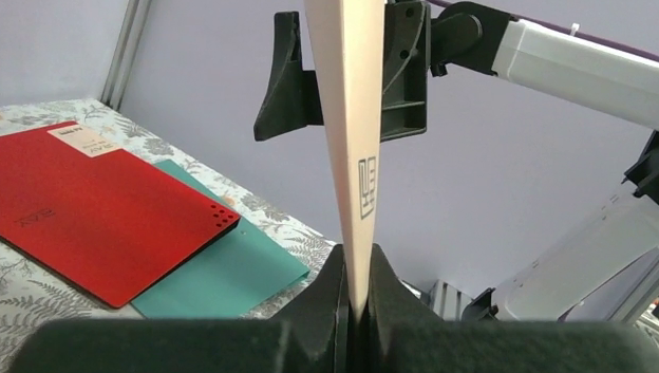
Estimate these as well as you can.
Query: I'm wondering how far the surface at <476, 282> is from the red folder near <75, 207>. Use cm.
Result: About 65.7 centimetres.
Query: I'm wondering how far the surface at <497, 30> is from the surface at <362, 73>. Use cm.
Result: About 36.3 centimetres.
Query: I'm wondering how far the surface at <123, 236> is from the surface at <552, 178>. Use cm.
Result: About 65.8 centimetres.
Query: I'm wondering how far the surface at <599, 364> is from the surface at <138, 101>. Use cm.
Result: About 100.0 centimetres.
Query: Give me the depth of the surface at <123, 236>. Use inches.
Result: About 21.8 inches.
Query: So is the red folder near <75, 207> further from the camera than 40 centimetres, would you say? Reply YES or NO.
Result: YES.
